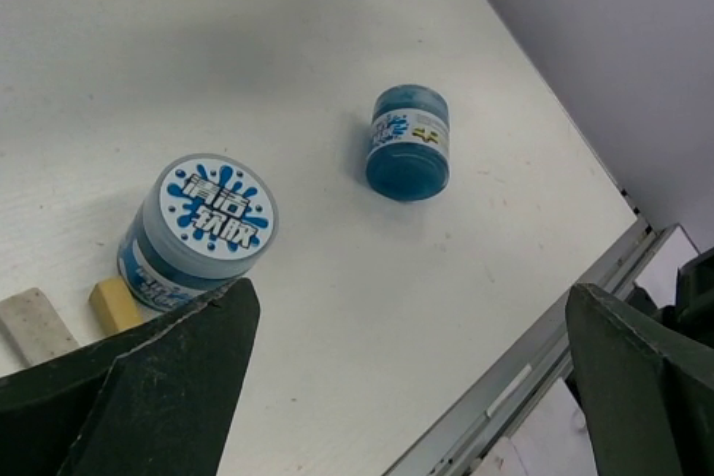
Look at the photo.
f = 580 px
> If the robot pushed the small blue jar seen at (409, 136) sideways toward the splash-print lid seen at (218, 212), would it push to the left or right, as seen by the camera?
Left
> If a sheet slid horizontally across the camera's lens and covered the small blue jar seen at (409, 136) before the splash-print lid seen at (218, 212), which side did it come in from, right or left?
Right
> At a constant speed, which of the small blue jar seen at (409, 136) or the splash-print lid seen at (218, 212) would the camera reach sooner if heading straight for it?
The splash-print lid
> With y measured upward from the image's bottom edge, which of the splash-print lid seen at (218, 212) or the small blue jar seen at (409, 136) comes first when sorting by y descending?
The small blue jar
